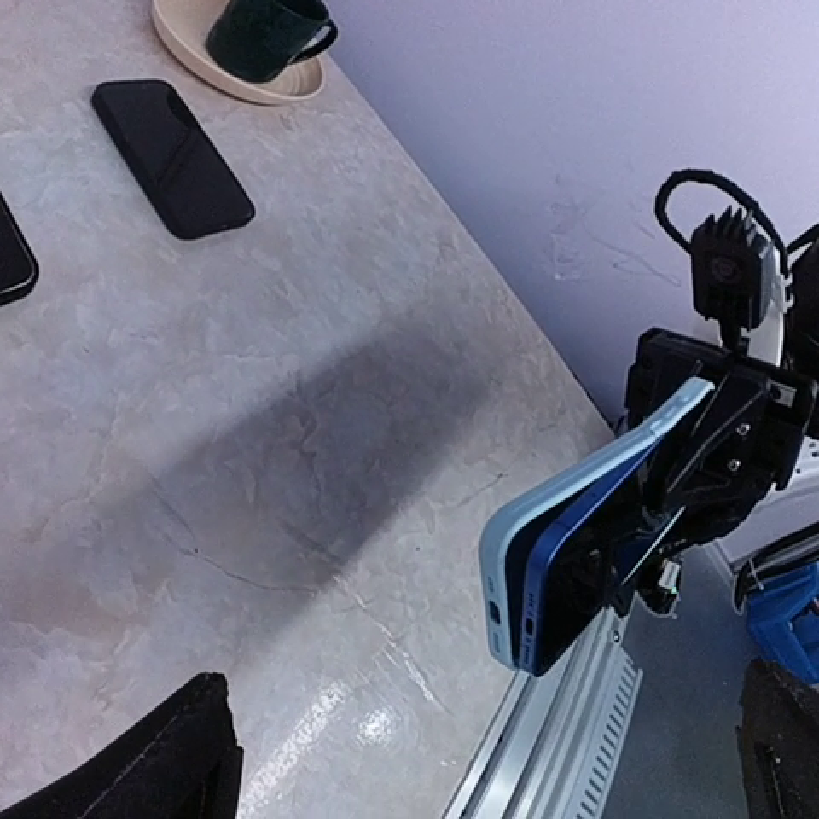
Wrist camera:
Question: You're trying to reach the black phone @ (168, 152). Move left or right?
Answer: Left.

